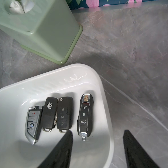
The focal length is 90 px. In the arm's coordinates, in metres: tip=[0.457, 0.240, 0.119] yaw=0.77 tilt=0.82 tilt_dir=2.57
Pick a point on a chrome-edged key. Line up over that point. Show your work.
Chrome-edged key: pixel (85, 116)
Where the gripper would land: (106, 126)
Error right in the image: about -0.041 m
Error up in the image: about 0.017 m
Image right, in the arm's axes = (cos(yaw), sin(yaw)) = (cos(0.77), sin(0.77)) = (0.718, 0.696)
Image up, in the arm's axes = (-sin(yaw), cos(yaw)) = (-0.696, 0.718)
Move = error right * image right + error up * image up = -0.041 * (0.718, 0.696) + 0.017 * (-0.696, 0.718) = (-0.041, -0.016) m
Target = tip + move = (0.457, 0.240) + (-0.041, -0.016) = (0.416, 0.224) m
Length of the move = sqrt((-0.041)^2 + (-0.016)^2) = 0.044 m
Lined up before the move (within 0.02 m)? 0.044 >= 0.02, so no
